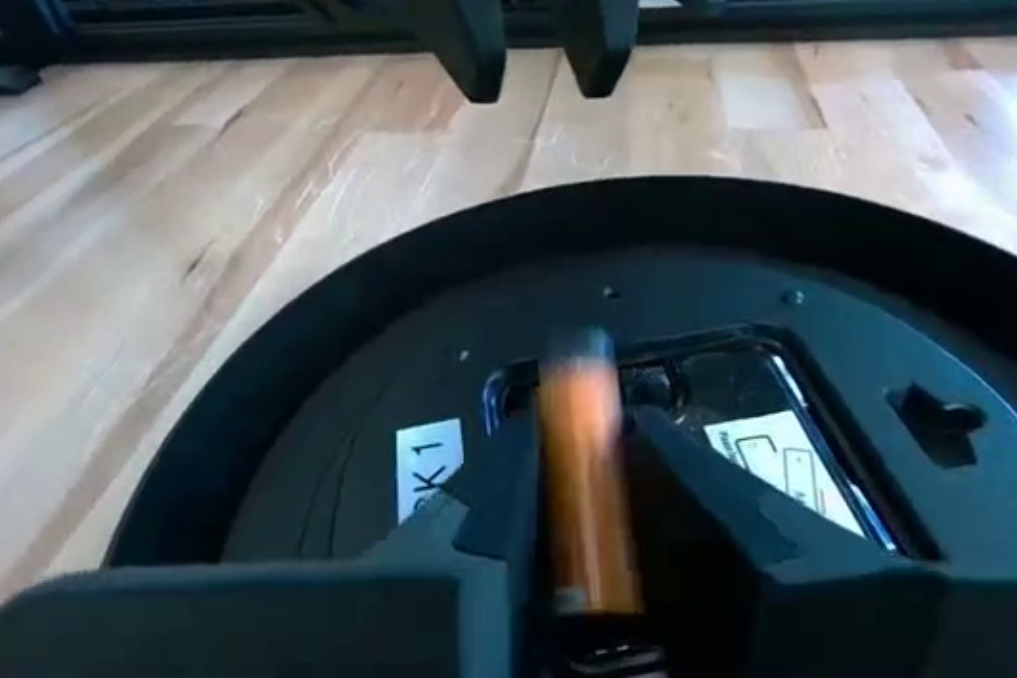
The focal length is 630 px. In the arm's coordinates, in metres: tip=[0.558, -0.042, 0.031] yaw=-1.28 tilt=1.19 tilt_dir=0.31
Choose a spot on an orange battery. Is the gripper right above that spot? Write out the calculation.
Orange battery: at (581, 475)
Spot straight below the gripper: (598, 441)
Offset right in the picture ≈ -0.003 m
Offset up in the picture ≈ -0.011 m
Picture right, in the arm's axes = (cos(yaw), sin(yaw)) = (cos(-1.28), sin(-1.28)) = (0.287, -0.958)
Picture up, in the arm's axes = (-sin(yaw), cos(yaw)) = (0.958, 0.287)
Move = offset right × picture right + offset up × picture up = -0.003 × (0.287, -0.958) + (-0.011) × (0.958, 0.287) = (-0.011, 0.000) m
Goal = tip + move = (0.558, -0.042) + (-0.011, 0.000) = (0.547, -0.042) m
Length of the move = √((-0.011)² + 0.000²) = 0.011 m
Lined up (within 0.02 m)? 0.011 < 0.02, so yes
